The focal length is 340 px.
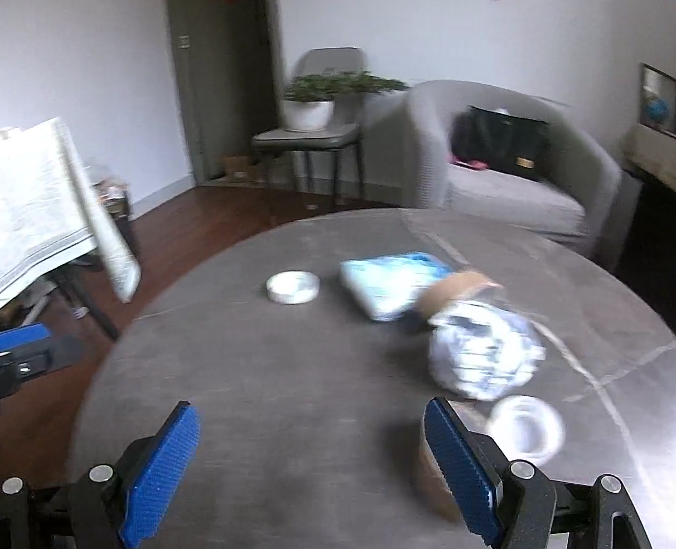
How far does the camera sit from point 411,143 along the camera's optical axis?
960 millimetres

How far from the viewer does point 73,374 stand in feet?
2.71

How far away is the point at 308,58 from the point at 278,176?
2.671 ft

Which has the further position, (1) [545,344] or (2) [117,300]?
(2) [117,300]

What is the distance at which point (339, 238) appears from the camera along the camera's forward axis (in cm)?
33.7

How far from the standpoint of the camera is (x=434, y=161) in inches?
34.05

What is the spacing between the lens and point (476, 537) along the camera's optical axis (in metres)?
0.11

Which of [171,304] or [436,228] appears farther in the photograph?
[436,228]

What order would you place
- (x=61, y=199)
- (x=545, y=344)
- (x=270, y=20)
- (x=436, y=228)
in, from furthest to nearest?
(x=270, y=20) > (x=61, y=199) > (x=436, y=228) > (x=545, y=344)

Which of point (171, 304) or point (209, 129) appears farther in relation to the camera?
point (209, 129)

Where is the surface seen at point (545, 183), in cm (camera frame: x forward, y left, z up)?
(103.1, -74.0, 34.0)

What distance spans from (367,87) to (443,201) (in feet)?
2.26

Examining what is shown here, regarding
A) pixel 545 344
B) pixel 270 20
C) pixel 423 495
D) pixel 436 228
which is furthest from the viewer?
pixel 270 20

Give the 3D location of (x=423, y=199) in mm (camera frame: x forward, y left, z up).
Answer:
(949, -246, 217)

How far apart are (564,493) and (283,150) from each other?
140.7 cm

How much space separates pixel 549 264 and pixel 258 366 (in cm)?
28.4

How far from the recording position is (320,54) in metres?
1.44

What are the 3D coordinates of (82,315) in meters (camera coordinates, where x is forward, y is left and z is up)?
(1.070, 0.998, -0.139)

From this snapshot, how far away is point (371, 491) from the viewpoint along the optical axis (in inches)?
5.24

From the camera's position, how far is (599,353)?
0.638 ft

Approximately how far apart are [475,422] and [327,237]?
0.23m

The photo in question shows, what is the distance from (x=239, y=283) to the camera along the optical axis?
0.28 metres

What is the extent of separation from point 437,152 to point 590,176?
20.99 inches
